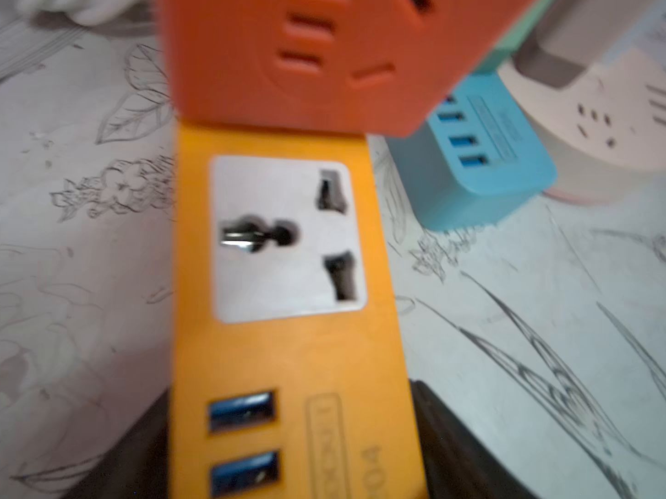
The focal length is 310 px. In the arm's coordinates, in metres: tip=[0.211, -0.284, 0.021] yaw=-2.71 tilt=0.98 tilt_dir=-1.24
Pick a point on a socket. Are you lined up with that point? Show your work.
Socket: pixel (616, 127)
Where the gripper would land if it went straight down: (297, 396)
Gap right in the image ≈ 0.145 m
Gap up in the image ≈ 0.103 m
Image right, in the arm's axes = (cos(yaw), sin(yaw)) = (cos(-2.71), sin(-2.71)) = (-0.908, -0.418)
Image up, in the arm's axes = (-sin(yaw), cos(yaw)) = (0.418, -0.908)
Move = gap right × image right + gap up × image up = 0.145 × (-0.908, -0.418) + 0.103 × (0.418, -0.908) = (-0.089, -0.154) m
New position = tip + move = (0.211, -0.284) + (-0.089, -0.154) = (0.122, -0.438) m
Length of the move = √((-0.089)² + (-0.154)²) = 0.178 m
Lined up (within 0.02 m)? 0.178 ≥ 0.02, so no
